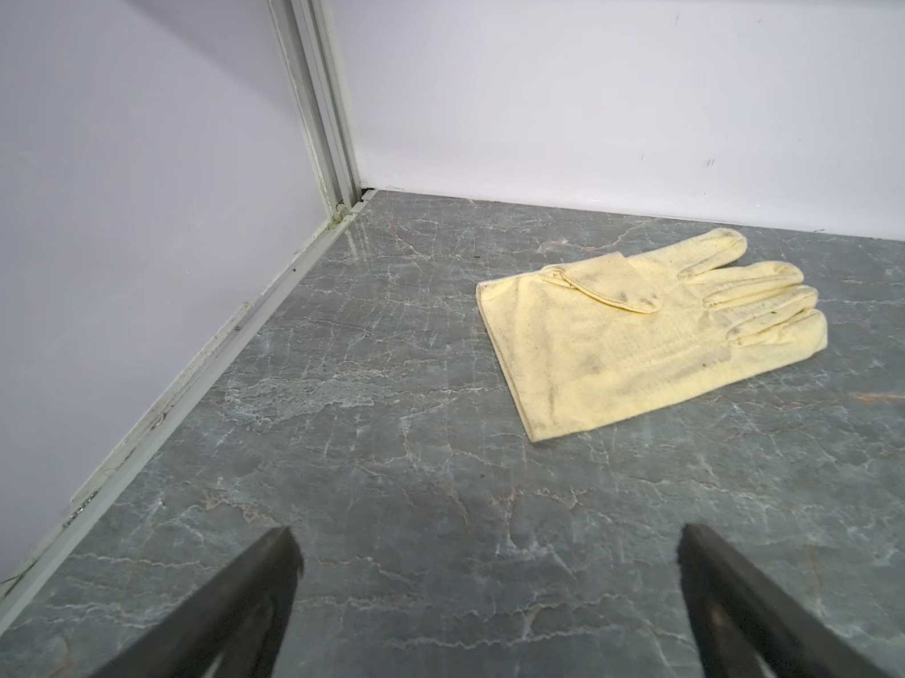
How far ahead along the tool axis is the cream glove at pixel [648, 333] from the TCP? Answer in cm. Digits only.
17.8
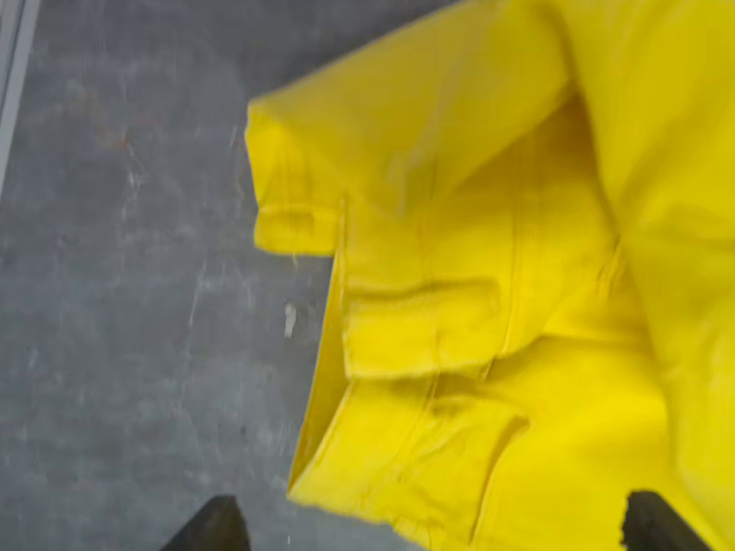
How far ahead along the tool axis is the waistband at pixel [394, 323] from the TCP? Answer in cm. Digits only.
8.2
